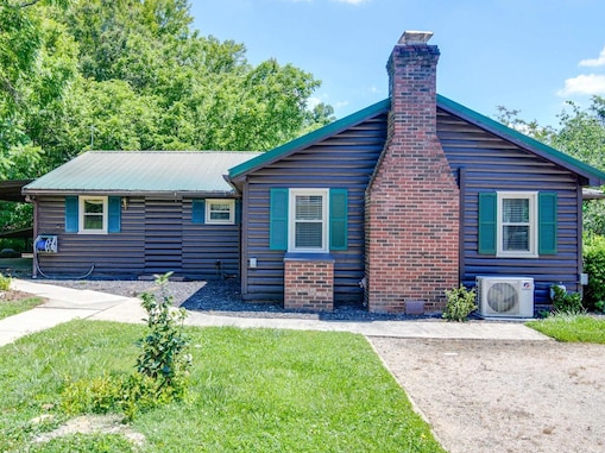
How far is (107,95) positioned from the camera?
21628mm

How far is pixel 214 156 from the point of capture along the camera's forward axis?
1590 cm

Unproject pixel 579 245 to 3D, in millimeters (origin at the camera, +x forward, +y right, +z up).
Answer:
(9322, 5534, -382)

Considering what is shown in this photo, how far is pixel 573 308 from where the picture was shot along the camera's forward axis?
9.07 meters

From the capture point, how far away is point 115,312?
26.5 ft

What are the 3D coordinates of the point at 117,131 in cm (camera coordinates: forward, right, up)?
(2042, -851, 436)

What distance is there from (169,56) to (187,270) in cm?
2105

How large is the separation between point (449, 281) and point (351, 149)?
3.24m

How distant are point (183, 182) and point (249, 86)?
48.4 feet

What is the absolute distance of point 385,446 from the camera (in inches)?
127

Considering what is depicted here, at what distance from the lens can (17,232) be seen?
17512 mm

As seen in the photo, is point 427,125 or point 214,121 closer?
point 427,125

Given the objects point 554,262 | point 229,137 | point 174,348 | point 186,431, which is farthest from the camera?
point 229,137

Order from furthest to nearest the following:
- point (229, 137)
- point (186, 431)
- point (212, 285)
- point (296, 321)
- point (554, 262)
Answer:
point (229, 137) → point (212, 285) → point (554, 262) → point (296, 321) → point (186, 431)

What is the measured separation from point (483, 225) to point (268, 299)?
4583 millimetres

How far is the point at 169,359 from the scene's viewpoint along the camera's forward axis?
155 inches

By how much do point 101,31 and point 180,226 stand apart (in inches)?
862

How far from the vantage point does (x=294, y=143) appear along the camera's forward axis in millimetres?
9048

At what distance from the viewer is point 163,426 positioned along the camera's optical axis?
11.0ft

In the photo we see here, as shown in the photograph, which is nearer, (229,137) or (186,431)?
(186,431)

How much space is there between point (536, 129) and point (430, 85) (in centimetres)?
1889

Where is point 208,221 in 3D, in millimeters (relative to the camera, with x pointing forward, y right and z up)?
(13196, -2772, 141)

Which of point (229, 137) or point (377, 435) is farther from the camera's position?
point (229, 137)
